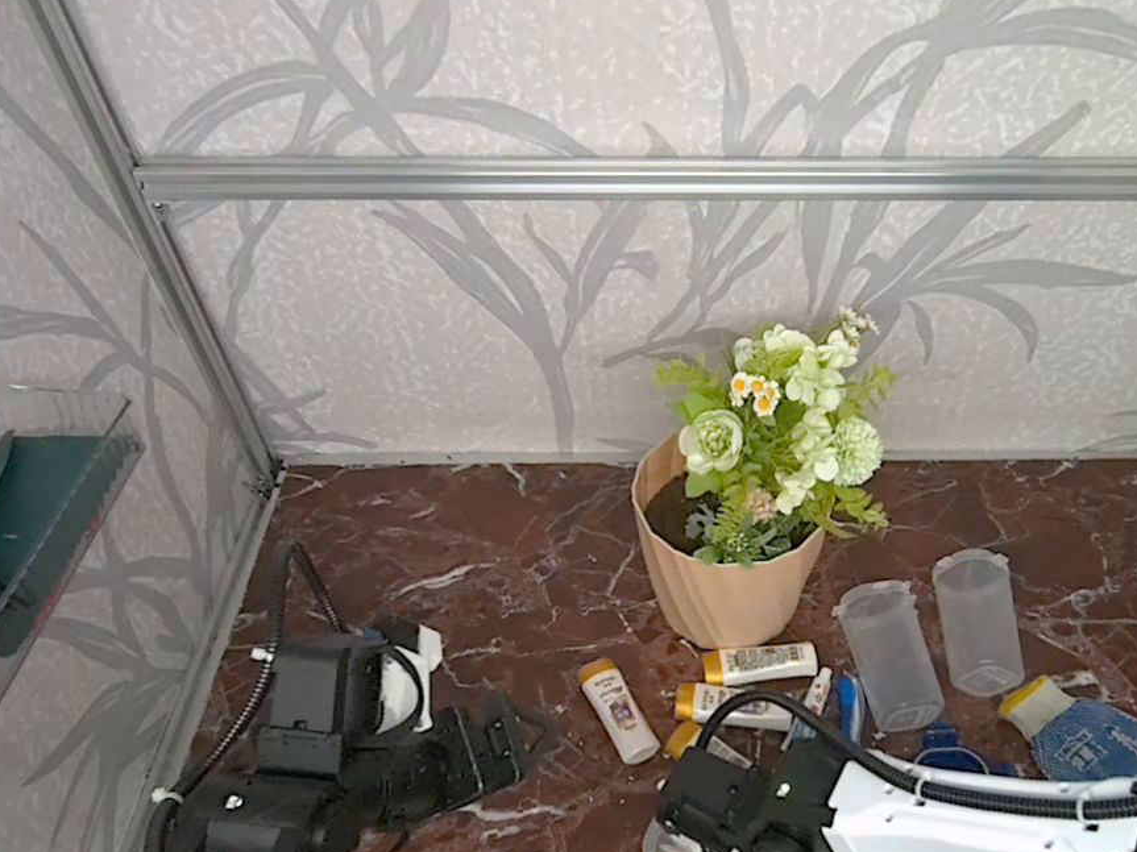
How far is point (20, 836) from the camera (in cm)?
83.5
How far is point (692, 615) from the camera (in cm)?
98.2
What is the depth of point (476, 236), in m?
1.030
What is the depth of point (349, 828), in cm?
56.4
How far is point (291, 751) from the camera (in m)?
0.569
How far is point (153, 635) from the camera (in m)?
1.040
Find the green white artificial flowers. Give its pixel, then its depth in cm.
(791, 440), 86.1 cm
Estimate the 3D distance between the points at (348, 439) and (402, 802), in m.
0.731
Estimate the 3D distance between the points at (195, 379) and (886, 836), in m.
0.952
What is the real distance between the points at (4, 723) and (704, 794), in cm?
60.6
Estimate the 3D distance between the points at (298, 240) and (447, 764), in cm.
64.9
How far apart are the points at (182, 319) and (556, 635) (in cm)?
53.5
